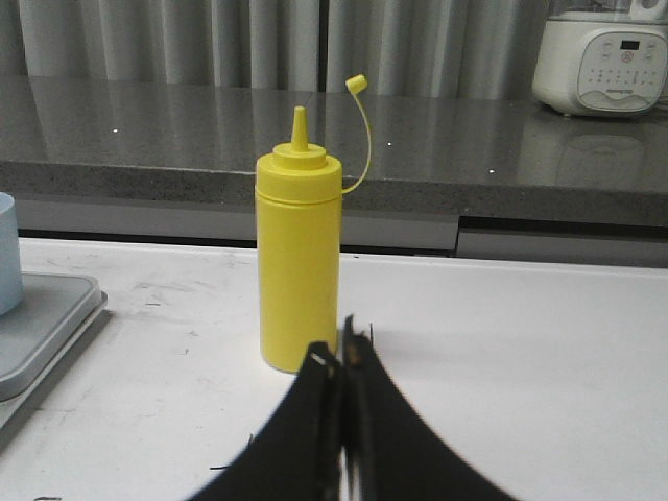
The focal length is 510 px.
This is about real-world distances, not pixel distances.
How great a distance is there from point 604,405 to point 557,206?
241 mm

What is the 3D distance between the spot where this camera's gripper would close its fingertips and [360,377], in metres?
0.025

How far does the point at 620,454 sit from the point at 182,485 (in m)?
0.281

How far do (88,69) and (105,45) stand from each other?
9.7cm

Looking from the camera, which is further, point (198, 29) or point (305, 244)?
point (198, 29)

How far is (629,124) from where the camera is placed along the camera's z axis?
88.7cm

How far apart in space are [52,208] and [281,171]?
0.391 meters

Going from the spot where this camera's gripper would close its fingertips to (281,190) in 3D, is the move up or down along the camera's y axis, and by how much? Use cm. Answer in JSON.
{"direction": "up", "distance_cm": 6.4}

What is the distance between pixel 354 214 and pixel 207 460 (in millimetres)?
328

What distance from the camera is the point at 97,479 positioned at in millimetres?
310

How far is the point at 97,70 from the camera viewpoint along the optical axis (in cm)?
116.9

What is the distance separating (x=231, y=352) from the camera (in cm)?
42.6

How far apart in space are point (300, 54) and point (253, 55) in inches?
4.03

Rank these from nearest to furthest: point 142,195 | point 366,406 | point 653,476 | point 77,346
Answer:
point 366,406, point 653,476, point 77,346, point 142,195

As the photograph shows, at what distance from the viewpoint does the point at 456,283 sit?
548mm

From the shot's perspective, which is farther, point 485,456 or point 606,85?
point 606,85

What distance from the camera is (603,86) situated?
0.848 meters

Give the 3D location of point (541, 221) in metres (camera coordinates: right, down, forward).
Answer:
(0.237, -0.019, 0.583)

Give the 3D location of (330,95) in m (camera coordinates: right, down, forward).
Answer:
(-0.001, -0.301, 1.083)

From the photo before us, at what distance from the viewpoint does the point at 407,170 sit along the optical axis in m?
0.593

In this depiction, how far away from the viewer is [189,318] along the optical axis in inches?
18.47

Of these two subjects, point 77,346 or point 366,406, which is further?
point 77,346

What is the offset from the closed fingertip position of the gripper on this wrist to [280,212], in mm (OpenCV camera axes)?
(-37, -50, 230)

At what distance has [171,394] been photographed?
37.9 centimetres

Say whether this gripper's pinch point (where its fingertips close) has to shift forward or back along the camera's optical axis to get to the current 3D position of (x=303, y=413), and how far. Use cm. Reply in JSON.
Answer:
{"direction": "back", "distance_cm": 3.5}

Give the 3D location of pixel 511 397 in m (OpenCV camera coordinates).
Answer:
(0.136, 0.119, 0.388)

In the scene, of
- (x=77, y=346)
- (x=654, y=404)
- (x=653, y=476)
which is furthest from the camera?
(x=77, y=346)
